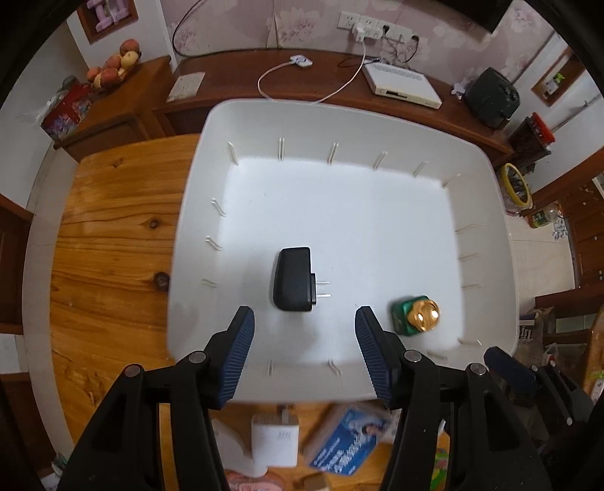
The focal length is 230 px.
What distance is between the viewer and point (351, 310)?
221 mm

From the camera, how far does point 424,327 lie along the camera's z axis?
18.4cm

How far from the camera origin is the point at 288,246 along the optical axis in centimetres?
23.1

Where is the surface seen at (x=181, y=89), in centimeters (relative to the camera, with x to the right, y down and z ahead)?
(-46.1, -62.2, 63.0)

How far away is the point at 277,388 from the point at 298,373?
43mm

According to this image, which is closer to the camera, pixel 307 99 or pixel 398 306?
pixel 398 306

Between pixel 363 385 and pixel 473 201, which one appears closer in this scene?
pixel 363 385

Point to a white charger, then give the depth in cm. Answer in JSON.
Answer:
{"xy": [275, 438], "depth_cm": 16.2}

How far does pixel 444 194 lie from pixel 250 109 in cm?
26.3

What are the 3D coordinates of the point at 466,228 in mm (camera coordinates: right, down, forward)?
(206, -30, 238)

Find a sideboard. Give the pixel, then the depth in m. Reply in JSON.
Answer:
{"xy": [302, 76], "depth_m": 0.683}

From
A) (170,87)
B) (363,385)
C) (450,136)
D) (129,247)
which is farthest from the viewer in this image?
(170,87)

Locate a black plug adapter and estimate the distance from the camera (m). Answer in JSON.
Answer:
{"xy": [293, 278], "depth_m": 0.201}

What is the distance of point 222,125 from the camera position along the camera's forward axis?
184mm

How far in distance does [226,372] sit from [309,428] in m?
0.186

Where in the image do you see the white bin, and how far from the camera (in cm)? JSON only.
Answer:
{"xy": [487, 211], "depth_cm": 20.3}

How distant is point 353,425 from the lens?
16.5cm

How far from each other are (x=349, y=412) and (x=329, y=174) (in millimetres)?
248

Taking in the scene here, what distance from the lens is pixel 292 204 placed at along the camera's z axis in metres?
0.242

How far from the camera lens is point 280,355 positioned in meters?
0.203

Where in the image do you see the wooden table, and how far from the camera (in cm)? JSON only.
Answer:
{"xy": [105, 249], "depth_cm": 20.8}

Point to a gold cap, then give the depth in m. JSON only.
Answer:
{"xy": [416, 315], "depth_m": 0.186}

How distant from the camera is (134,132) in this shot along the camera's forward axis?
0.561 meters
